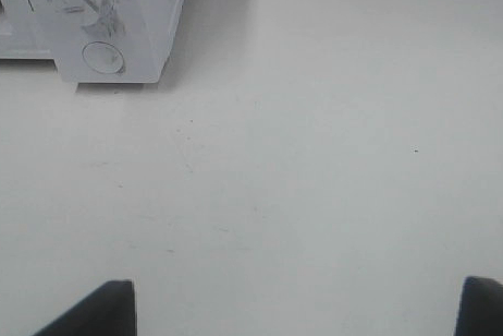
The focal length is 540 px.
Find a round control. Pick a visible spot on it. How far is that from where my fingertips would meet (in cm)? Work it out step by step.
Where the fingertips would meet: pixel (297, 317), depth ≈ 12.0 cm
Round control: pixel (102, 56), depth ≈ 49.6 cm
Ahead = object depth - fingertip depth = 49.6 - 12.0 = 37.6 cm
Right of the fingertips ≈ -17.6 cm
Down from the fingertips ≈ -14.0 cm
Straight-line distance = √(ahead² + right² + down²) = √(37.6² + (-17.6)² + (-14.0)²) = 43.8 cm
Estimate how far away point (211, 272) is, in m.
0.406
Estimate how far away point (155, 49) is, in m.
0.499
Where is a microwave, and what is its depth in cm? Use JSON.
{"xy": [90, 3], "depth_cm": 43.7}
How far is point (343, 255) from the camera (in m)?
0.417
